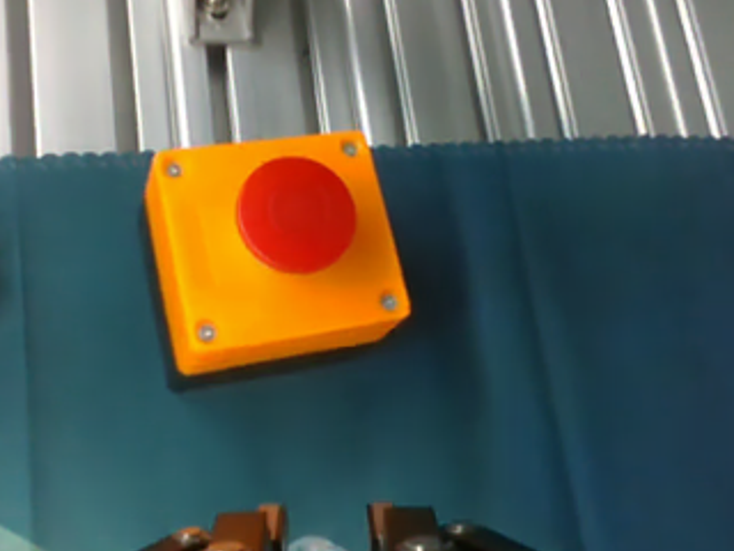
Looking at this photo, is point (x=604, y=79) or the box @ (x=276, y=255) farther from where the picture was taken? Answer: Point (x=604, y=79).
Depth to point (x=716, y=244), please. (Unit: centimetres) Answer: 47.7 cm.
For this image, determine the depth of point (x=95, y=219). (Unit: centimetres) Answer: 39.5 cm.
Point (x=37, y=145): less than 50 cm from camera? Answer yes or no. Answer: Yes.
